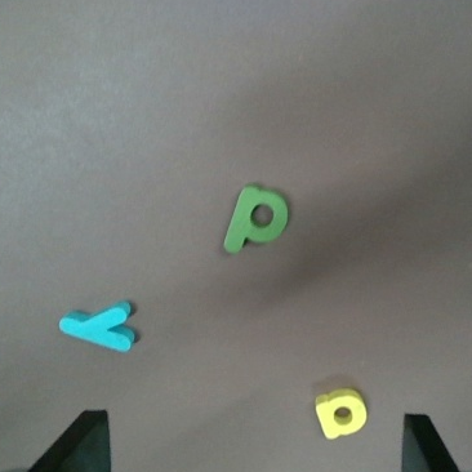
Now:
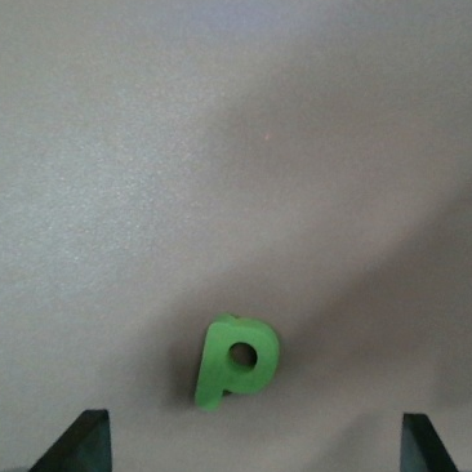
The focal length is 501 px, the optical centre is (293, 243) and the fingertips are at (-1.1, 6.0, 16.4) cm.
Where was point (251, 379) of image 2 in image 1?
[266, 232]
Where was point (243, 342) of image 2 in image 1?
[264, 203]
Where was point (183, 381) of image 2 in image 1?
[215, 231]
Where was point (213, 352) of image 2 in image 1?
[241, 211]
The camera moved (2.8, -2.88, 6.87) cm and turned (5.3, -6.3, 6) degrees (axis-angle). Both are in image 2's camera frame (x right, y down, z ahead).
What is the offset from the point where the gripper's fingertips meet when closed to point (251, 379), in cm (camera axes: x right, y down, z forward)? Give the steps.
Same point in image 1: (266, 232)
Lens distortion: small
Without the rotation = (266, 232) rotated by (-5.3, 6.3, -6) degrees = (323, 278)
Parallax in y = 278 − 379 = -101 px
Pixels from centre = 278 − 243 = 35 px
Depth = (focal length × move down − pixels from centre × move ahead) ÷ parallax = (501 × (-2.88) − 35 × 6.87) ÷ (-101) = (-1442.88 − 240.45) ÷ (-101) = -1683.33 ÷ (-101) = 16.7 cm
Right of the camera = (x − centre x) × depth ÷ focal length = (251 − 293) × 16.7 ÷ 501 = -1.4 cm
Down from the camera = (y − centre y) × depth ÷ focal length = (379 − 243) × 16.7 ÷ 501 = 4.5 cm
From the fingertips = (right, down, depth) − fingertips = (-1.4, 4.5, 16.7) − (-1.1, 6.0, 16.4) = (-0.3, -1.5, 0.3) cm
Would closing now pinch that exact spot? maybe
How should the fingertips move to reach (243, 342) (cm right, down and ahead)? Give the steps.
Same point in image 1: (264, 203)
Lens distortion: small
Without the rotation = (264, 203) rotated by (-5.3, 6.3, -6) degrees = (318, 250)
Parallax in y = 250 − 342 = -92 px
Pixels from centre = 250 − 243 = 7 px
Depth = (focal length × move down − pixels from centre × move ahead) ÷ parallax = (501 × (-2.88) − 7 × 6.87) ÷ (-92) = (-1442.88 − 48.09) ÷ (-92) = -1490.97 ÷ (-92) = 16.2 cm
Right of the camera = (x − centre x) × depth ÷ focal length = (243 − 293) × 16.2 ÷ 501 = -1.6 cm
Down from the camera = (y − centre y) × depth ÷ focal length = (342 − 243) × 16.2 ÷ 501 = 3.2 cm
From the fingertips = (right, down, depth) − fingertips = (-1.6, 3.2, 16.2) − (-1.1, 6.0, 16.4) = (-0.5, -2.8, -0.2) cm
Would closing now pinch that exact spot? no
